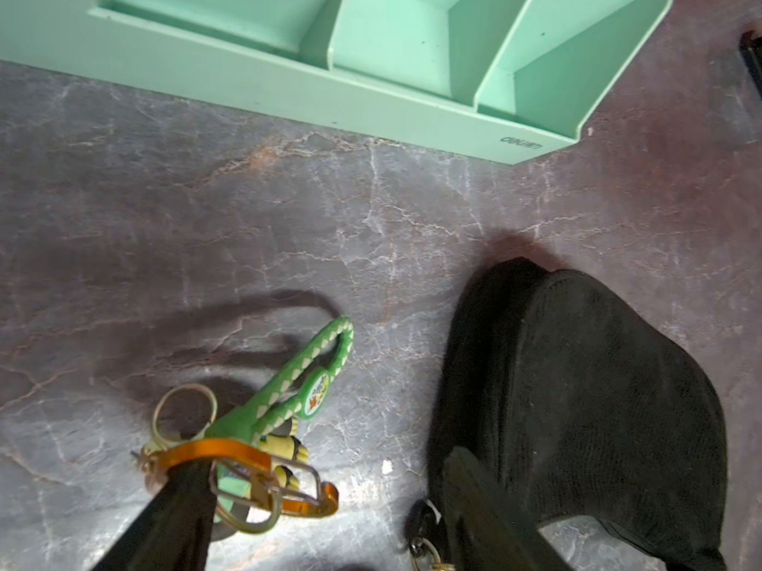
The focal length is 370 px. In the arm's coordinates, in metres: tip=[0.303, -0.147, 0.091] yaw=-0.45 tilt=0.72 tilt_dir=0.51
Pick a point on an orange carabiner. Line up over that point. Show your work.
Orange carabiner: pixel (205, 454)
Where the gripper would land: (273, 416)
Error right in the image ≈ -0.029 m
Error up in the image ≈ 0.006 m (measured in the arm's xy plane; from this camera angle, the point appears below the landing spot)
Image right, in the arm's axes = (cos(yaw), sin(yaw)) = (cos(-0.45), sin(-0.45)) = (0.900, -0.435)
Image up, in the arm's axes = (-sin(yaw), cos(yaw)) = (0.435, 0.900)
Move = error right × image right + error up × image up = -0.029 × (0.900, -0.435) + 0.006 × (0.435, 0.900) = (-0.023, 0.018) m
Target = tip + move = (0.303, -0.147) + (-0.023, 0.018) = (0.280, -0.129) m
Distance to move = √((-0.023)² + 0.018²) = 0.029 m
Already lined up (within 0.02 m)? 0.029 ≥ 0.02, so no
